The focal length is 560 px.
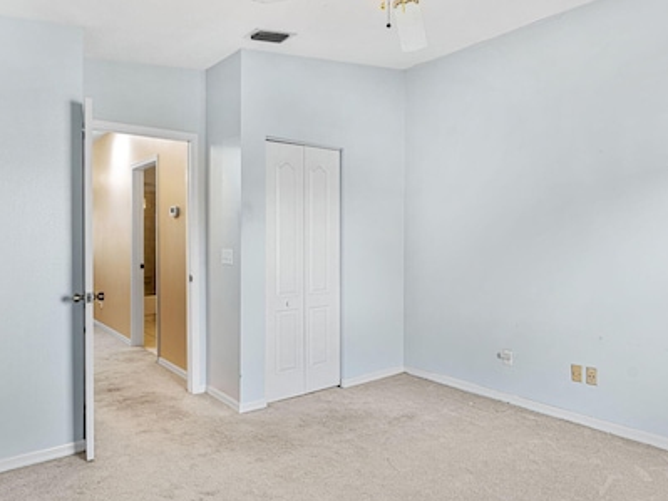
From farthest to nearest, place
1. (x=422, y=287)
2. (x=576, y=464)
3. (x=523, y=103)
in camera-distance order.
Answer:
(x=422, y=287), (x=523, y=103), (x=576, y=464)

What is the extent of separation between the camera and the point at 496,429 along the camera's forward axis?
361 cm

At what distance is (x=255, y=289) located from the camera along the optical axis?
418 centimetres

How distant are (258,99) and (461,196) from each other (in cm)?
173

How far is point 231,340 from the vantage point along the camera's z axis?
4225 millimetres

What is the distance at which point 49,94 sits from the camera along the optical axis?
3.33 meters

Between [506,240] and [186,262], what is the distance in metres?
2.60

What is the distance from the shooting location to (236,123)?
4107mm

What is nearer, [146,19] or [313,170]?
[146,19]

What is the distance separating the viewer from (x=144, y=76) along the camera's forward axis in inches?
169

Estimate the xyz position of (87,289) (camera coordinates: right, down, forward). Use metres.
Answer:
(-1.42, 0.22, 3.29)

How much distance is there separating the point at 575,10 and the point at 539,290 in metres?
1.85

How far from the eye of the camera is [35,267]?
131 inches

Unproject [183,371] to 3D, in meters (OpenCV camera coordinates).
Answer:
(-1.34, 1.07, 5.06)

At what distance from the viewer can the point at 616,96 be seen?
3380 millimetres

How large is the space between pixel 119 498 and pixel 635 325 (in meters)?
3.00

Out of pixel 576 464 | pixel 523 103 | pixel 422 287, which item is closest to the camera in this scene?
pixel 576 464

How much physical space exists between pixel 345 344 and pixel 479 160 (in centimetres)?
183

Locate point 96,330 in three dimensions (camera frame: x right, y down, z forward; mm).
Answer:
(-3099, 1045, 7434)

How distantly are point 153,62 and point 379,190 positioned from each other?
206cm

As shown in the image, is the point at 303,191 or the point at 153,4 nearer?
the point at 153,4

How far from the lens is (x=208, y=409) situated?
415 cm

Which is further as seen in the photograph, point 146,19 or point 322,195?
point 322,195
